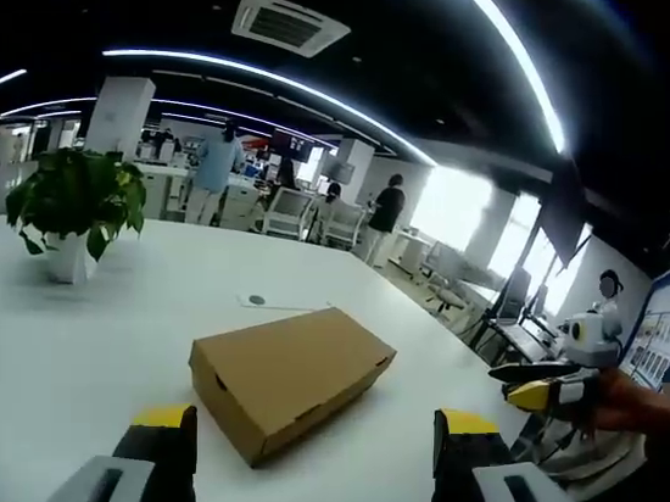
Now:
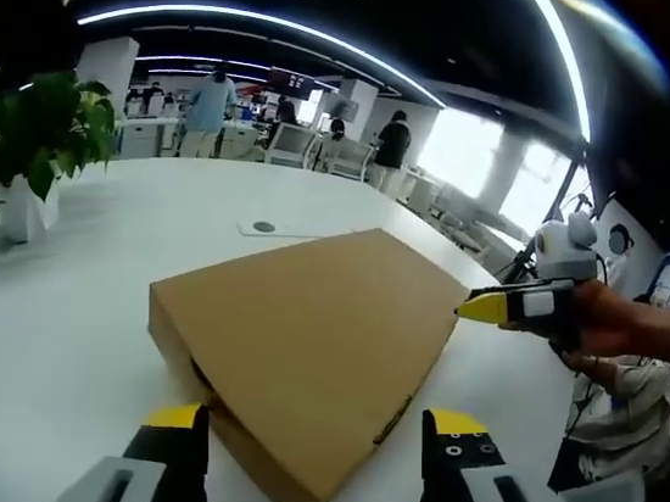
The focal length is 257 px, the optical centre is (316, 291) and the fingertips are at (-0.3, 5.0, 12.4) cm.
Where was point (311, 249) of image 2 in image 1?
[289, 325]
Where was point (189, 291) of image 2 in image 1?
[220, 349]
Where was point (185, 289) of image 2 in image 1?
[218, 347]
